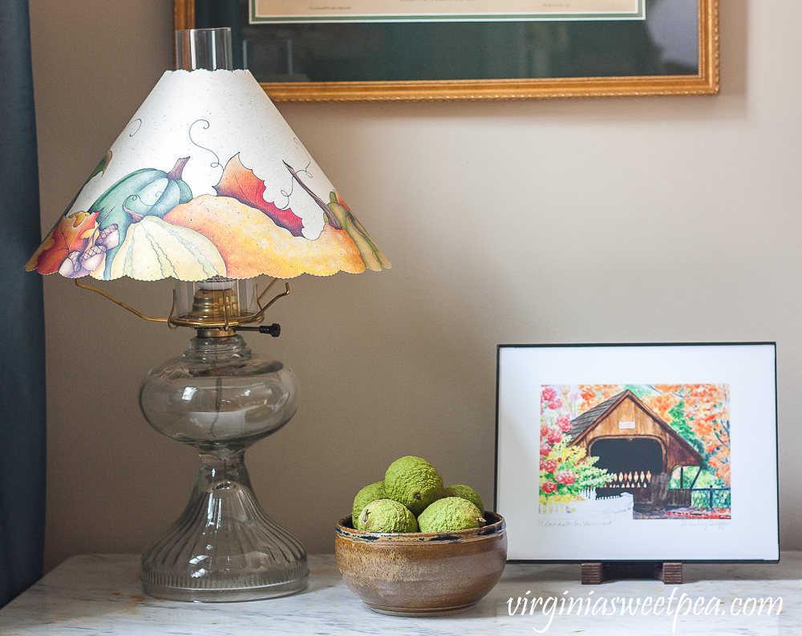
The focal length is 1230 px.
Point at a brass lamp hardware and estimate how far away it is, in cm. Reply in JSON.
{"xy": [208, 310], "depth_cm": 106.9}
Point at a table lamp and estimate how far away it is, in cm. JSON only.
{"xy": [212, 241], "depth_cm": 96.6}
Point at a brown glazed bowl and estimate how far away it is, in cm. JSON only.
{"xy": [421, 567], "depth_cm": 99.0}
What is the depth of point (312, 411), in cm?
122.8
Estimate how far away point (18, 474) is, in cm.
111.1
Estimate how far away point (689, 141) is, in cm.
119.6
